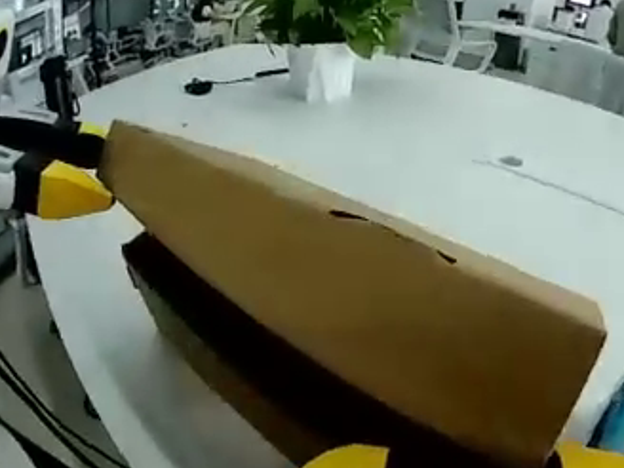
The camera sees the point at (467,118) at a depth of 70.9 centimeters.
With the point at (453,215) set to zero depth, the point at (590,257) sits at -8.6 centimeters.
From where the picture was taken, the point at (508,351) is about 7.5 centimeters away.
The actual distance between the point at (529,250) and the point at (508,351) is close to 34.5 centimeters.
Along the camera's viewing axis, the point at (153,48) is 499.4 centimeters out.
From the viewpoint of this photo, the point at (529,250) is 36.9 centimeters away.
